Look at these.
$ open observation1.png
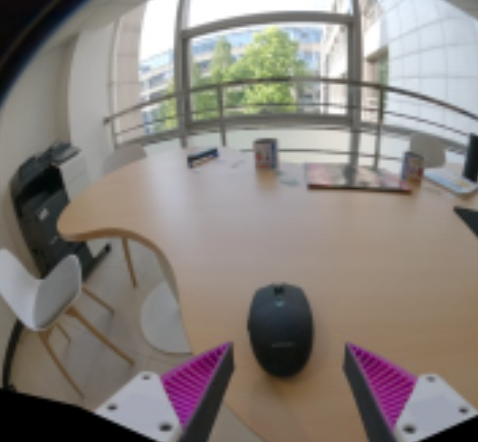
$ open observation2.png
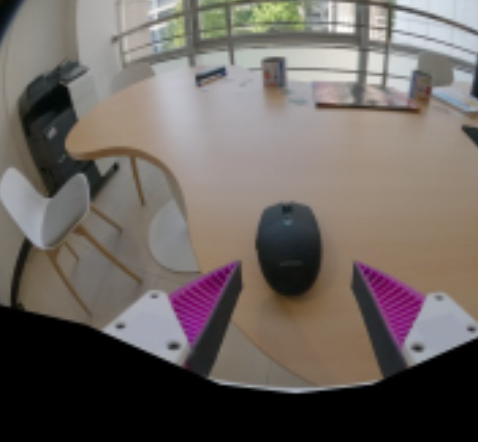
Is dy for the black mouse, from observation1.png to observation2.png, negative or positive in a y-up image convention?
Positive.
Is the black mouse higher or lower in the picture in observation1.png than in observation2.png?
Lower.
